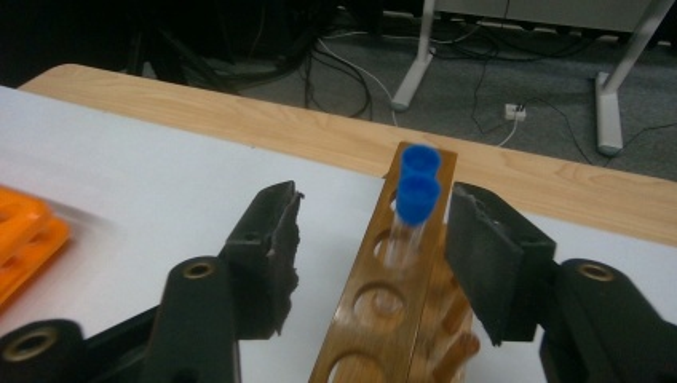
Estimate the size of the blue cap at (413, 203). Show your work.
Actual span ~ 2.0 cm
Opposite edges: (407, 223), (422, 177)
Span in the image = sqrt((422 - 407)**2 + (223 - 177)**2) = 48 px
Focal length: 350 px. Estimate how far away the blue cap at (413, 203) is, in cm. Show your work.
Depth = focal length * actual span / span in the image = 350 * 2.0 / 48 = 14.6 cm
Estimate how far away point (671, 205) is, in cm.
29.8
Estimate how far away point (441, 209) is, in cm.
17.6
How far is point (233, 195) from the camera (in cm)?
30.3
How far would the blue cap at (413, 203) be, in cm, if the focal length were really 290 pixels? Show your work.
Depth = focal length * actual span / span in the image = 290 * 2.0 / 48 = 12.1 cm
